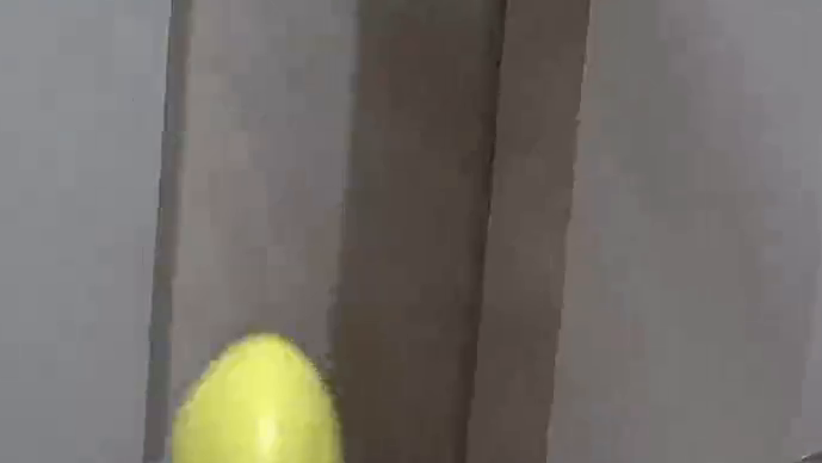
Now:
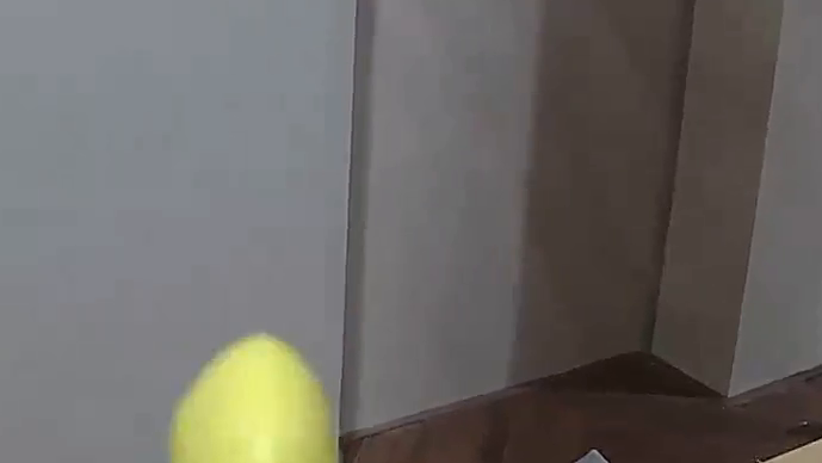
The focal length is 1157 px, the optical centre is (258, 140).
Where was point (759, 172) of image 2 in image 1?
[549, 408]
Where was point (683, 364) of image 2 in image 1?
out of view
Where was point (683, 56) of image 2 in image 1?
[476, 293]
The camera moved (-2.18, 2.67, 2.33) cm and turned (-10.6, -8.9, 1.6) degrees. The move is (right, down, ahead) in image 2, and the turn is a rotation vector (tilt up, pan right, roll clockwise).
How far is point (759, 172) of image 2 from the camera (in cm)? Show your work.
Match in image 1: (549, 408)
Lens distortion: too large to triangulate
Depth by eye ≈ 185.4 cm
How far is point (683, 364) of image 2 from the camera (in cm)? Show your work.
Match in image 1: out of view, so can't triangulate
Depth by eye ≈ 205.0 cm
